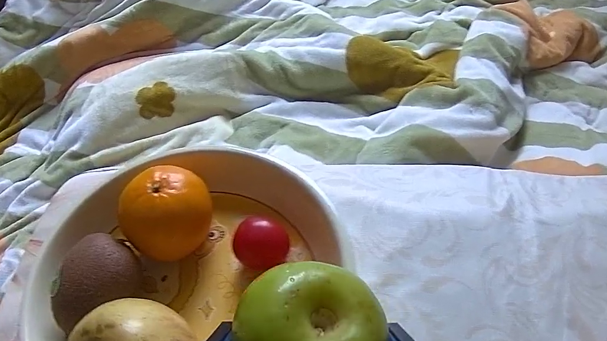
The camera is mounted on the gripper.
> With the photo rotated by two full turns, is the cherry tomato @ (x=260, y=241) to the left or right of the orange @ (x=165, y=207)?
Right.
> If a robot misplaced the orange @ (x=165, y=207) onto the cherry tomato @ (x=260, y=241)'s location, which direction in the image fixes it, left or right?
Left.
